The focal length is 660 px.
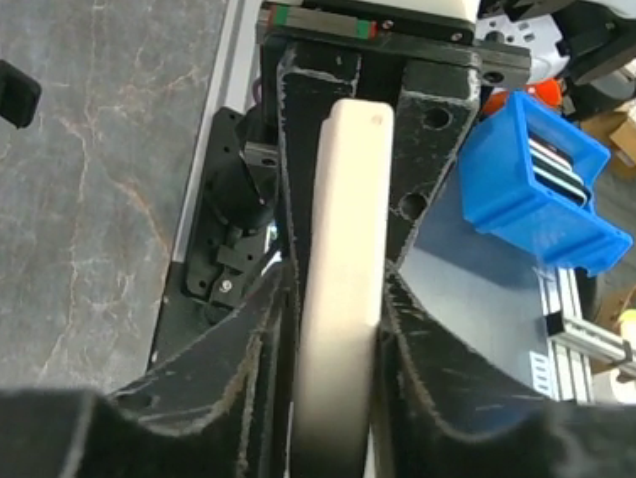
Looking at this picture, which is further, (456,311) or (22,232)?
(456,311)

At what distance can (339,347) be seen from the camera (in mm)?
103

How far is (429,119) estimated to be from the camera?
7.18 inches

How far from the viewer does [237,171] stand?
1.840 feet

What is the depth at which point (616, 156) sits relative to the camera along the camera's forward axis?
3.13 metres

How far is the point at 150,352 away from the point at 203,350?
443 millimetres

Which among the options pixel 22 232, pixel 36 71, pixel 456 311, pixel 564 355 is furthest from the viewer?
pixel 564 355

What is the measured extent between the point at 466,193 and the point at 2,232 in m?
0.55

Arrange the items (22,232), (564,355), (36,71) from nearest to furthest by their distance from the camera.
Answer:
(22,232)
(36,71)
(564,355)

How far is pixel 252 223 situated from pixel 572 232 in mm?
447

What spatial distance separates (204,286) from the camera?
55.7 centimetres

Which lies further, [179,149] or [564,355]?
[564,355]

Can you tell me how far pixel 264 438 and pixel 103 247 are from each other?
0.47 m

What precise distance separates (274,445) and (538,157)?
804mm

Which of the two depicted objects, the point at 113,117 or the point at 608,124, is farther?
the point at 608,124

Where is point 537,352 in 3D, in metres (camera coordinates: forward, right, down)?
(0.812, 0.268, 0.137)

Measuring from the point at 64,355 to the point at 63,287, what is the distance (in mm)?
49

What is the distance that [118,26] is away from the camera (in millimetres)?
612

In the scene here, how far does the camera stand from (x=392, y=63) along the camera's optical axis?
0.18 meters

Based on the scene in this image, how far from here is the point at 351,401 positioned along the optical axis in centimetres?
10.1

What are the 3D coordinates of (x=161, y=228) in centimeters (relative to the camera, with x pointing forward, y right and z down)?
(56.1, -13.1, -0.9)

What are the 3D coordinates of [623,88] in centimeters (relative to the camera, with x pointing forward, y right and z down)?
(160.0, 76.4, -37.4)

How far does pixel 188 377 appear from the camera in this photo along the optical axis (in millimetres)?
82
